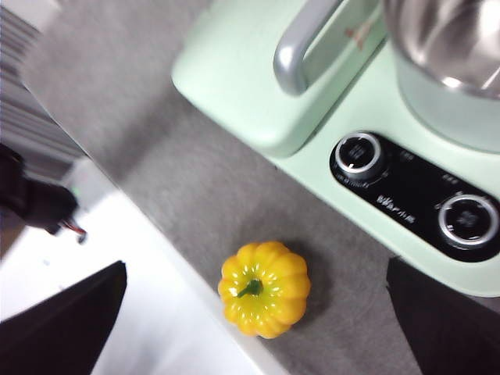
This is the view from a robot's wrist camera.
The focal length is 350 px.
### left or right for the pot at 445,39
Right

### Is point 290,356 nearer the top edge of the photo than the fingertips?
No

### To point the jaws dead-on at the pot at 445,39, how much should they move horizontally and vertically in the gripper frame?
Right: 14.6 centimeters, up: 7.9 centimeters

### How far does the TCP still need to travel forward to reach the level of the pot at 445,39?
19.1 centimeters

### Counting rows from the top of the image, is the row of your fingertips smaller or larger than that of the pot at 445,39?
Larger

